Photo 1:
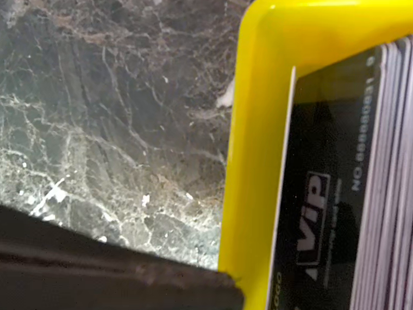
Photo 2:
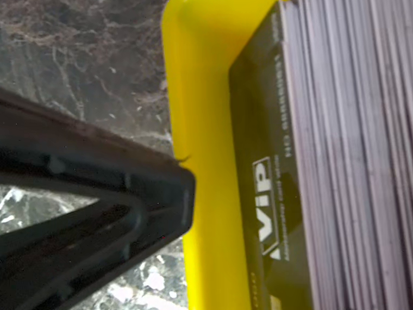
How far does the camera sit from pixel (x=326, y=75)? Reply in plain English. About 9.7 centimeters.
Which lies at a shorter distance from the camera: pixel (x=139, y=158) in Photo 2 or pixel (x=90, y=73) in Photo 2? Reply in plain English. Pixel (x=139, y=158) in Photo 2 is nearer.
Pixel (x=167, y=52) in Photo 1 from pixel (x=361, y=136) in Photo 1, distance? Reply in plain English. 10.4 centimeters
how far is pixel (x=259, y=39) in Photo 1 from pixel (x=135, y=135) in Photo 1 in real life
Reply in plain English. I'd say 8.4 centimeters.
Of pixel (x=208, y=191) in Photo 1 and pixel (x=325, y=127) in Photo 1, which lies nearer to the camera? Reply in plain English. Pixel (x=325, y=127) in Photo 1 is closer to the camera.
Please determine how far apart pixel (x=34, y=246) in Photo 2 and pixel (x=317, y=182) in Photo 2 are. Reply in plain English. About 7.0 centimeters.
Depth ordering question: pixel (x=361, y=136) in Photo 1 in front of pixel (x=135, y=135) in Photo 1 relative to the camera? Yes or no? yes
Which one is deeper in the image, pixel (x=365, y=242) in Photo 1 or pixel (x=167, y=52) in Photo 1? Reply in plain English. Pixel (x=167, y=52) in Photo 1 is the more distant one.
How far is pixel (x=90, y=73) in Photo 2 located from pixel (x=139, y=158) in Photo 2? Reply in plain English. About 12.1 centimeters, straight-line.
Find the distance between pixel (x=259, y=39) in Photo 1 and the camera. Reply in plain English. Pixel (x=259, y=39) in Photo 1 sits about 11.1 centimeters away.
